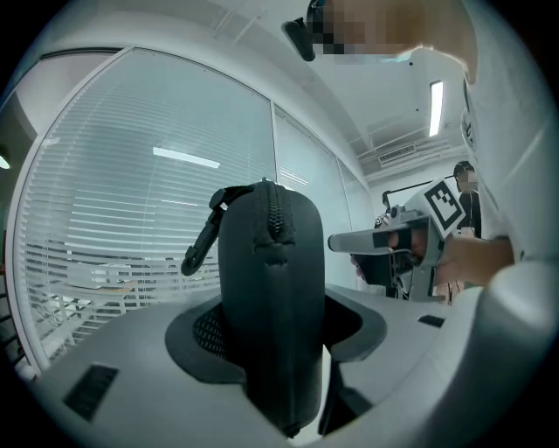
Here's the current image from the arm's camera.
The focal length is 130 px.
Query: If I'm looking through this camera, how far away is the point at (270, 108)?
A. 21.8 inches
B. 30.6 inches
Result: B.
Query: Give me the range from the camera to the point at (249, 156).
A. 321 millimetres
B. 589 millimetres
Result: B.
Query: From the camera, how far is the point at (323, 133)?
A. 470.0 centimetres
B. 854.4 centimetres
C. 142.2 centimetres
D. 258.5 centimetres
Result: C.
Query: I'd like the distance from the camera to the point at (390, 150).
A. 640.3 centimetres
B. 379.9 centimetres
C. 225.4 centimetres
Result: C.
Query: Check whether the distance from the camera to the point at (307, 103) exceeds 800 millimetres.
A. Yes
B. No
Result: A.
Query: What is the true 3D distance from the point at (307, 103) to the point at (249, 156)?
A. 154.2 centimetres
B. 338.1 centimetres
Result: A.
